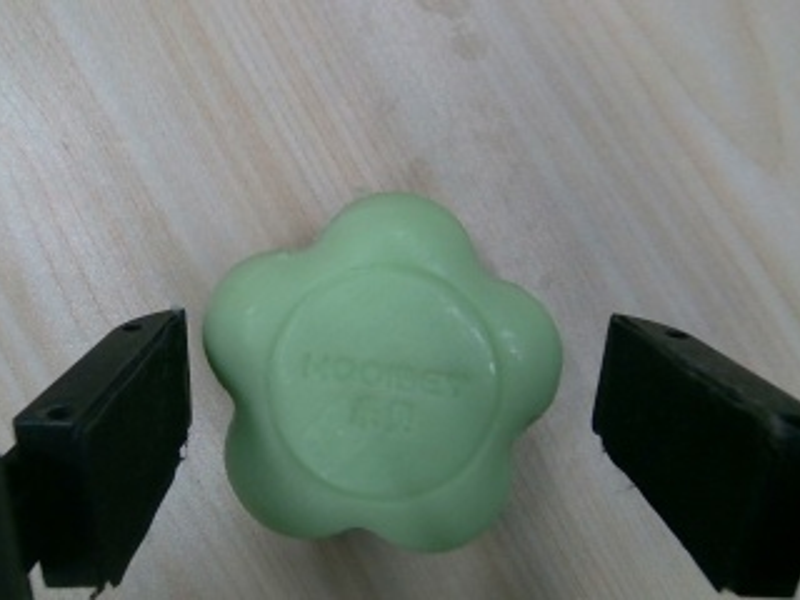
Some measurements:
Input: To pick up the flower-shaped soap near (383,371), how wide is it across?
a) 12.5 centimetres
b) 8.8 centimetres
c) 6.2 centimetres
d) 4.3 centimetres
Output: c
